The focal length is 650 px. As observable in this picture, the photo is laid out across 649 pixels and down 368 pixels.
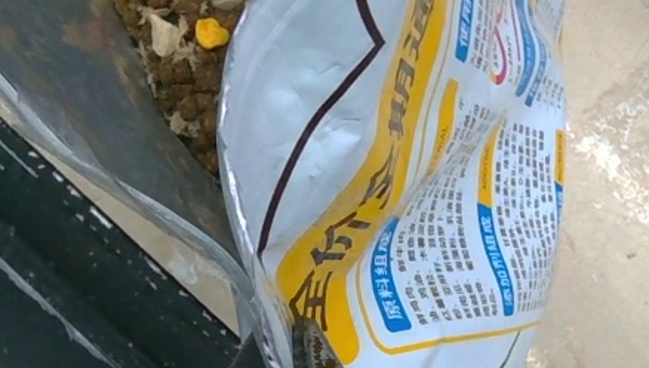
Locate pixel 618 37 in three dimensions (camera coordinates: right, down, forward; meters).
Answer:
(0.177, -0.087, 0.405)

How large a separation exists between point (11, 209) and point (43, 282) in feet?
0.16

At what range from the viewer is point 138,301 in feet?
1.25

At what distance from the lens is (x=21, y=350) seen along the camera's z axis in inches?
14.66

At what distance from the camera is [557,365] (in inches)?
14.91

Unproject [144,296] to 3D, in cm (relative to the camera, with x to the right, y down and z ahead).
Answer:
(-10.9, 6.8, 38.2)

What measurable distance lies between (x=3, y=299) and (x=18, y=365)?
4.1 cm

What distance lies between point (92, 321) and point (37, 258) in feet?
0.17

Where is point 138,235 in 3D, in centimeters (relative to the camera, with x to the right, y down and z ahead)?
(-11.4, 3.2, 38.9)

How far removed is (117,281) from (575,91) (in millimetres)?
299

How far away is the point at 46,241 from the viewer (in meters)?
0.39

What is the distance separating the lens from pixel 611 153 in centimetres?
39.6

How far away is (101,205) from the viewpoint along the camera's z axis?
1.284 feet

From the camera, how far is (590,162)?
39.5 centimetres

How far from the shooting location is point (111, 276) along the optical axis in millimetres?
383

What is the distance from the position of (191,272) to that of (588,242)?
0.785 ft

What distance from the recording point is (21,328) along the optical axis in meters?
0.37
